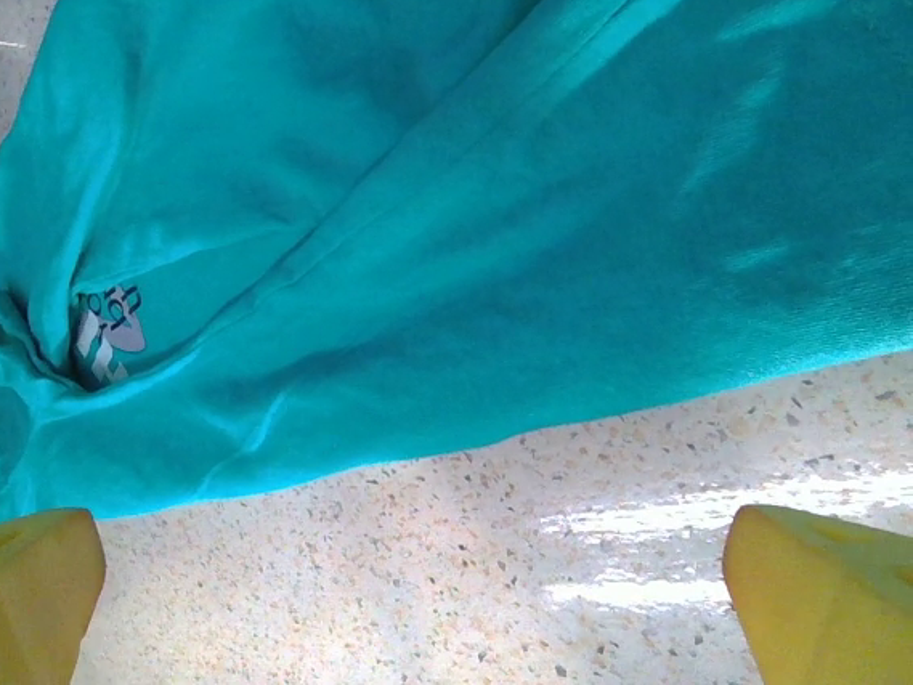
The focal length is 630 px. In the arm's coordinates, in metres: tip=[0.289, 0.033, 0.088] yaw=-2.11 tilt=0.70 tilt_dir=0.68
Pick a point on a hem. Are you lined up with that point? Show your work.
Hem: pixel (528, 397)
Where the gripper would land if lowered straight down: (604, 393)
Gap right in the picture ≈ -0.019 m
Gap up in the picture ≈ -0.005 m
Picture right, in the arm's axes = (cos(yaw), sin(yaw)) = (cos(-2.11), sin(-2.11)) = (-0.513, -0.858)
Picture up, in the arm's axes = (-sin(yaw), cos(yaw)) = (0.858, -0.513)
Move = gap right × picture right + gap up × picture up = -0.019 × (-0.513, -0.858) + (-0.005) × (0.858, -0.513) = (0.005, 0.019) m
Target = tip + move = (0.289, 0.033) + (0.005, 0.019) = (0.294, 0.052) m
Length of the move = √(0.005² + 0.019²) = 0.01965 m
Lined up (within 0.02 m)? 0.01965 < 0.02, so yes
